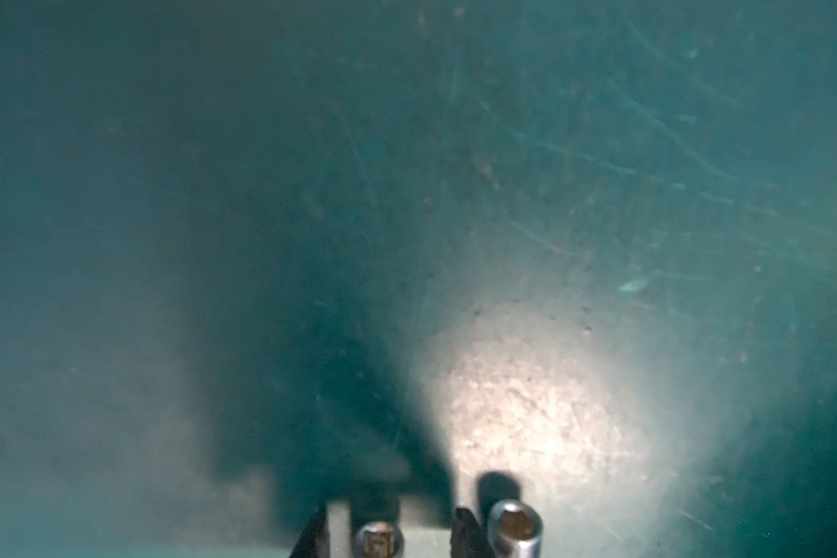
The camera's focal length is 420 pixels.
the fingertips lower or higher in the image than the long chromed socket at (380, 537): Higher.
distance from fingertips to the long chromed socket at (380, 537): 0.7 cm.
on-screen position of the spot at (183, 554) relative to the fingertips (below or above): Below.
